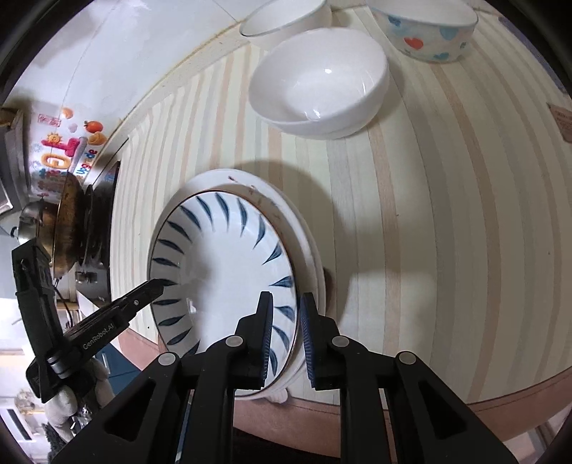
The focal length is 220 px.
The depth at the spot at pixel [264, 427] is nineteen centimetres.
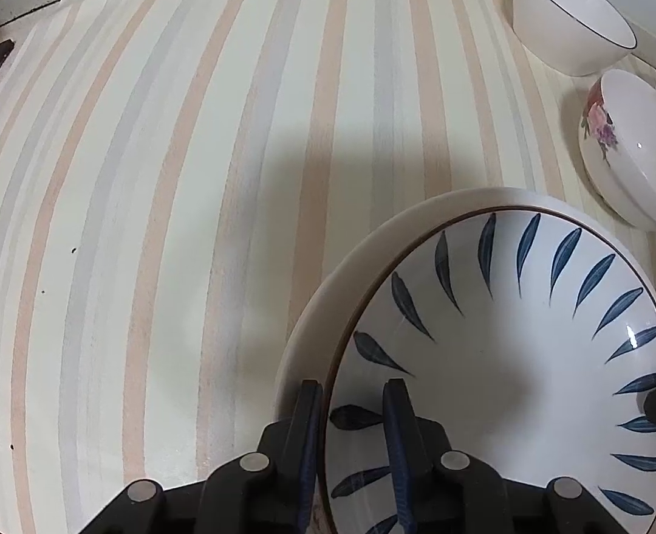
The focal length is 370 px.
The depth at the spot at pixel [376, 379] is thirteen centimetres.
